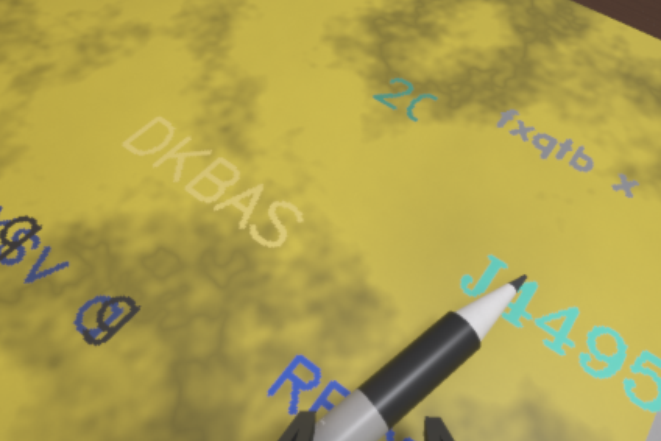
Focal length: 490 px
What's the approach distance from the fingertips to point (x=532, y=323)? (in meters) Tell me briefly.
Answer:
Along the gripper's pointing direction, point (x=532, y=323) lies ahead of the fingertips by 0.037 m.
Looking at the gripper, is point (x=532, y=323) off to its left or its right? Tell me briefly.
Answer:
Point (x=532, y=323) is positioned to the gripper's right.
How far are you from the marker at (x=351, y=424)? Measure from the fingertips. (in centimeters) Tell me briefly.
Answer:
Distance from the claw tips to the marker at (x=351, y=424) is estimated at 0.6 cm.
